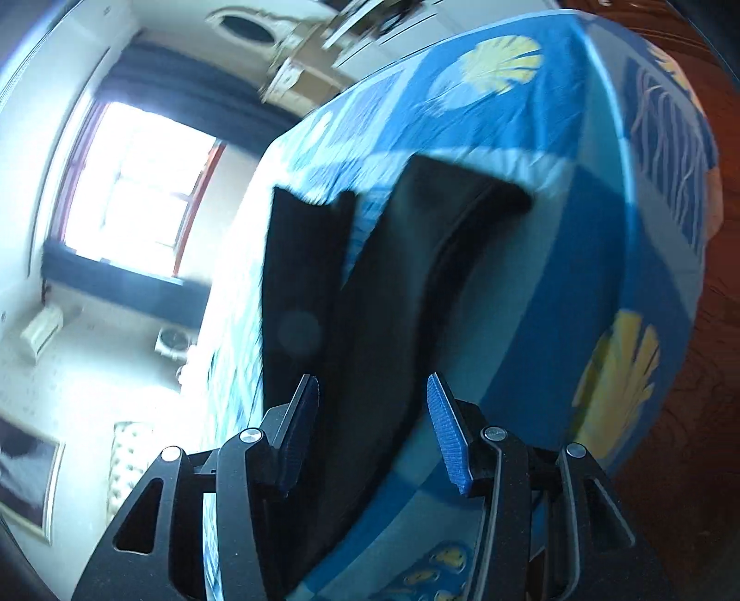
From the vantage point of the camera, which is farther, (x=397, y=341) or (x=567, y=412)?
(x=397, y=341)

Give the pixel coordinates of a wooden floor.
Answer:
(712,370)

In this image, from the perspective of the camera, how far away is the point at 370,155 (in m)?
0.326

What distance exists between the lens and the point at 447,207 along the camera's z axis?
6.96 inches

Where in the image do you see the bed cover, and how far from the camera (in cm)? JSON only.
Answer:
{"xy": [577, 230], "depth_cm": 12.3}

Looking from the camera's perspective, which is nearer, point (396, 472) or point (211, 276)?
point (396, 472)

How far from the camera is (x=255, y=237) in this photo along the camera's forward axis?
743 mm

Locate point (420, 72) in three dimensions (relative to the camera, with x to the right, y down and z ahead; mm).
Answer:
(66, -340, 296)

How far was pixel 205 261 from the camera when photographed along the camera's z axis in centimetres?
278.3

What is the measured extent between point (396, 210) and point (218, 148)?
3.206 m

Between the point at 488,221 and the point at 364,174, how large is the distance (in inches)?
8.28

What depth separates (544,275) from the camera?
13.6 cm

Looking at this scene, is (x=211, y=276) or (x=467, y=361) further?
(x=211, y=276)

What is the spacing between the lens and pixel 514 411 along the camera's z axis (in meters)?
0.131

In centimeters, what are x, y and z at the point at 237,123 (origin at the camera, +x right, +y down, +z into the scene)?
(-141.0, -193.4, 221.8)

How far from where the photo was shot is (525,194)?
5.90 inches

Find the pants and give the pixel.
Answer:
(379,296)

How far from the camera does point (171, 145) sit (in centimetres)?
215.7

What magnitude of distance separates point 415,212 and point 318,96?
2641mm
